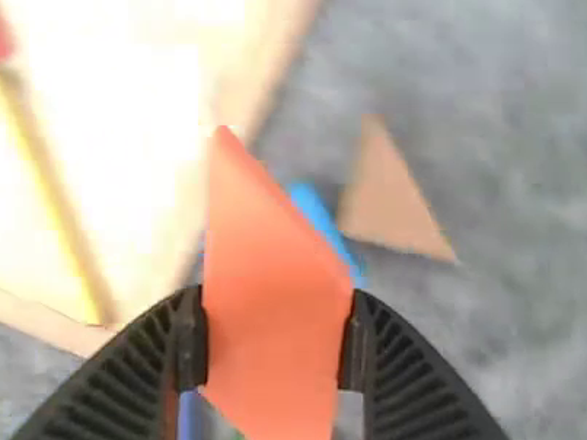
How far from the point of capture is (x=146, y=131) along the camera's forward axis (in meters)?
0.17

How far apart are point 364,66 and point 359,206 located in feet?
0.13

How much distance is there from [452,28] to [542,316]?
90 millimetres

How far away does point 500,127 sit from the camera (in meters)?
0.19

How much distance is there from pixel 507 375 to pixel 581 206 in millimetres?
56

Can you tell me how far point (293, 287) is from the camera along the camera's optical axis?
117 millimetres

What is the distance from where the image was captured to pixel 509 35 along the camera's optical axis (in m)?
0.18

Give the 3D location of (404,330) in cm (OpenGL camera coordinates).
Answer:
(1.9, -1.9, -11.3)

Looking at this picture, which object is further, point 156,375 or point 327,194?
point 327,194

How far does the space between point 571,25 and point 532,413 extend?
11.7 cm

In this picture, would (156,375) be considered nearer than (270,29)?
Yes

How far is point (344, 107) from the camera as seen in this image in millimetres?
181

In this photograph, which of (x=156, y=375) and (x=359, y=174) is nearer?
(x=156, y=375)

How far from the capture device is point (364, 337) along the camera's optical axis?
115 millimetres

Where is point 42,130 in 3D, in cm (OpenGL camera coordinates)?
(-6.4, 2.3, -16.9)

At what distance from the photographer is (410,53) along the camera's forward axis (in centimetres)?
17.9

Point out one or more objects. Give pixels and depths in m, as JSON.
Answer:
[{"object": "tan triangle", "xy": [392, 209], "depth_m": 0.182}, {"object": "orange parallelogram", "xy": [274, 354], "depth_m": 0.123}]

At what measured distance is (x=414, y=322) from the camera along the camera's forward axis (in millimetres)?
196
